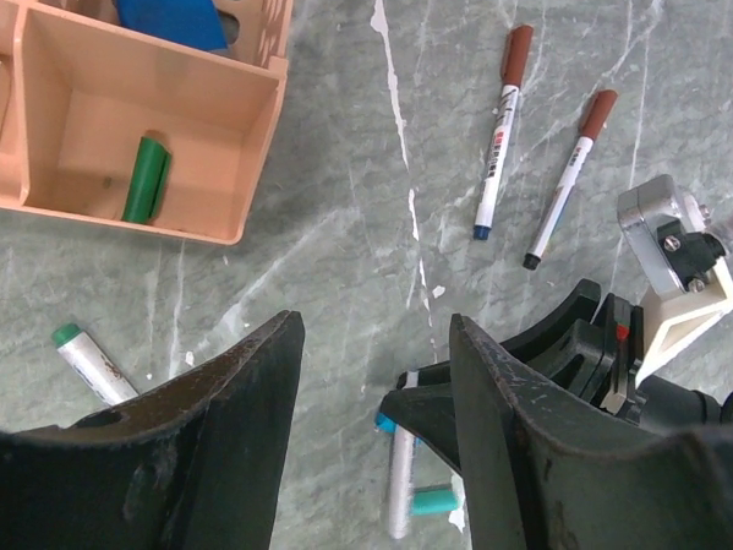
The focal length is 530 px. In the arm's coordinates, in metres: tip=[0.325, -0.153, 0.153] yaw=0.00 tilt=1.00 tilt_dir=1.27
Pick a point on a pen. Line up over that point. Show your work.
Pen: pixel (519, 38)
Going straight down, the gripper lands at: (272, 302)
Gap right in the picture ≈ 0.149 m
Gap up in the picture ≈ 0.167 m
Picture right, in the arm's axes = (cos(yaw), sin(yaw)) = (cos(0.00), sin(0.00)) = (1.000, 0.000)
Picture up, in the arm's axes = (-sin(yaw), cos(yaw)) = (0.000, 1.000)
Move = gap right × picture right + gap up × picture up = 0.149 × (1.000, 0.000) + 0.167 × (0.000, 1.000) = (0.149, 0.167) m
Target = tip + move = (0.325, -0.153) + (0.149, 0.167) = (0.474, 0.014) m
Distance to move = √(0.149² + 0.167²) = 0.224 m
Lined up before moving (within 0.02 m)? 0.224 ≥ 0.02, so no
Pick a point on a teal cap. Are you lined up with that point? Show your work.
Teal cap: pixel (69, 330)
Going straight down, the gripper lands at: (272, 302)
Gap right in the picture ≈ -0.093 m
Gap up in the picture ≈ -0.012 m
Picture right, in the arm's axes = (cos(yaw), sin(yaw)) = (cos(0.00), sin(0.00)) = (1.000, 0.000)
Picture up, in the arm's axes = (-sin(yaw), cos(yaw)) = (0.000, 1.000)
Move = gap right × picture right + gap up × picture up = -0.093 × (1.000, 0.000) + (-0.012) × (0.000, 1.000) = (-0.093, -0.012) m
Target = tip + move = (0.325, -0.153) + (-0.093, -0.012) = (0.232, -0.165) m
Distance to move = √((-0.093)² + (-0.012)²) = 0.094 m
Lined up (within 0.02 m)? 0.094 ≥ 0.02, so no
